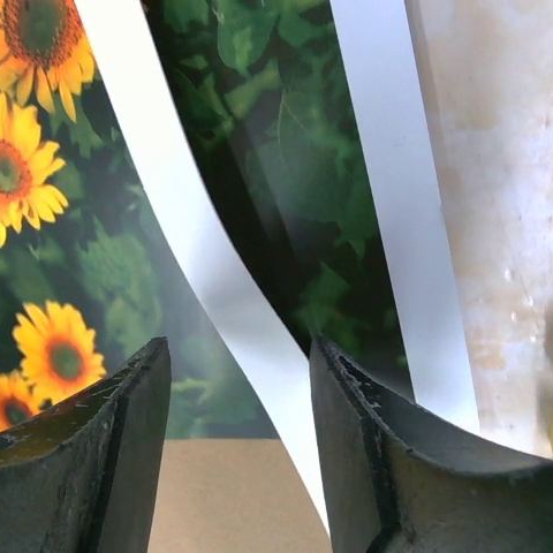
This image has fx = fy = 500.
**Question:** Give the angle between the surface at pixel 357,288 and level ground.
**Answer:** 1°.

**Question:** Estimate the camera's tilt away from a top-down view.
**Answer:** 29°.

